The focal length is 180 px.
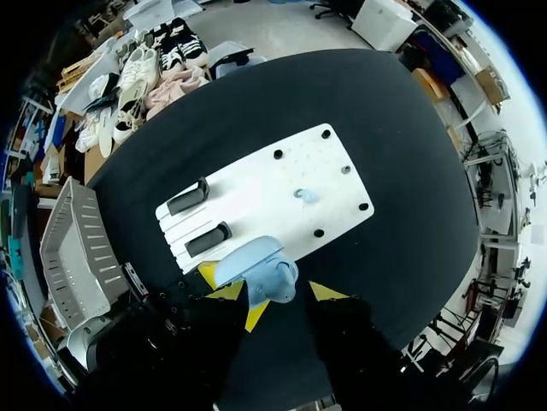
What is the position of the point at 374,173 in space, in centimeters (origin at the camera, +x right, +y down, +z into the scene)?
(15.9, -6.8, 25.8)

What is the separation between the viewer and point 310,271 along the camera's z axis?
0.25 m

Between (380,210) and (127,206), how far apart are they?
425 mm

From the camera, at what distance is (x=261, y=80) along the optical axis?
24.9 cm

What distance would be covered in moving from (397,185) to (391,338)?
1.055 feet

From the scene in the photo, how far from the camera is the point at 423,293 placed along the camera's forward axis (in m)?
0.27

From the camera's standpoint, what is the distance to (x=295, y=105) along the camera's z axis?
25.1 cm

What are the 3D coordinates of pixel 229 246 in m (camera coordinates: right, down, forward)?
(-0.064, 0.042, 0.235)

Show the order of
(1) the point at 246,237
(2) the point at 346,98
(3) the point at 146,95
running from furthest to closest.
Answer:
(3) the point at 146,95 > (2) the point at 346,98 > (1) the point at 246,237

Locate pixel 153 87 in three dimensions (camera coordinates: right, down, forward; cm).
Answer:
(-48.2, -49.4, 44.2)

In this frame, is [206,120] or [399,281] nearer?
[206,120]

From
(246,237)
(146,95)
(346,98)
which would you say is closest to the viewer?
(246,237)

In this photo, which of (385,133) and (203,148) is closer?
(203,148)

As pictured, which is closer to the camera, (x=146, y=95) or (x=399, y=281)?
(x=399, y=281)

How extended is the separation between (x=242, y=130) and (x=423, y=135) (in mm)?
380

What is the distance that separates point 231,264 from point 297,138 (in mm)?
208

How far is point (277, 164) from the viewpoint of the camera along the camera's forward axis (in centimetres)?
24.0

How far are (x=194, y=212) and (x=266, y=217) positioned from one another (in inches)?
3.96

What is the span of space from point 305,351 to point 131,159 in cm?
45.9

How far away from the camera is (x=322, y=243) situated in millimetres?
244

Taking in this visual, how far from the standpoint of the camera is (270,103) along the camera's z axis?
0.816ft

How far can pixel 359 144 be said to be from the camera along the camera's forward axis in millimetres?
257

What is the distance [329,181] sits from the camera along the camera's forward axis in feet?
0.81
